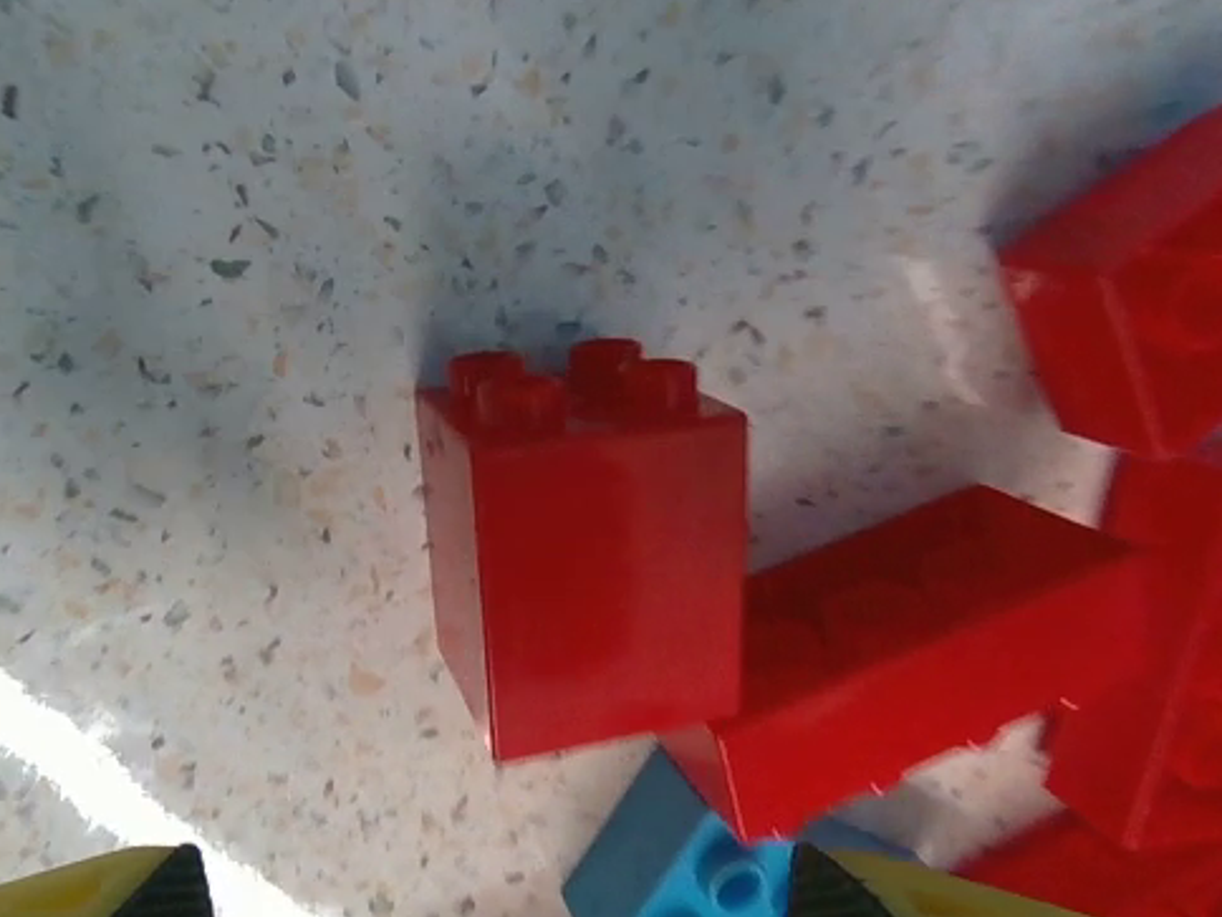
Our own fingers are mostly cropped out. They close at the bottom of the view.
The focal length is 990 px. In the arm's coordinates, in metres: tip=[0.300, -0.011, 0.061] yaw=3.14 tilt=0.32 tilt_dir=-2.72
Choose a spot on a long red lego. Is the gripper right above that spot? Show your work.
Long red lego: at (1150, 291)
Where the gripper would land: (395, 658)
Error right in the image ≈ 0.095 m
Error up in the image ≈ 0.050 m
Image right, in the arm's axes = (cos(yaw), sin(yaw)) = (cos(3.14), sin(3.14)) = (-1.000, 0.002)
Image up, in the arm's axes = (-sin(yaw), cos(yaw)) = (-0.002, -1.000)
Move = error right × image right + error up × image up = 0.095 × (-1.000, 0.002) + 0.050 × (-0.002, -1.000) = (-0.095, -0.050) m
New position = tip + move = (0.300, -0.011) + (-0.095, -0.050) = (0.205, -0.061) m
Distance to move = √((-0.095)² + (-0.050)²) = 0.107 m
Lined up (within 0.02 m)? 0.107 ≥ 0.02, so no
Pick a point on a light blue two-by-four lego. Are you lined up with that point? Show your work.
Light blue two-by-four lego: at (677, 905)
Where the gripper would land: (395, 658)
Error right in the image ≈ 0.037 m
Error up in the image ≈ -0.037 m
Image right, in the arm's axes = (cos(yaw), sin(yaw)) = (cos(3.14), sin(3.14)) = (-1.000, 0.002)
Image up, in the arm's axes = (-sin(yaw), cos(yaw)) = (-0.002, -1.000)
Move = error right × image right + error up × image up = 0.037 × (-1.000, 0.002) + (-0.037) × (-0.002, -1.000) = (-0.037, 0.037) m
New position = tip + move = (0.300, -0.011) + (-0.037, 0.037) = (0.263, 0.026) m
Distance to move = √((-0.037)² + 0.037²) = 0.052 m
Lined up (within 0.02 m)? 0.052 ≥ 0.02, so no
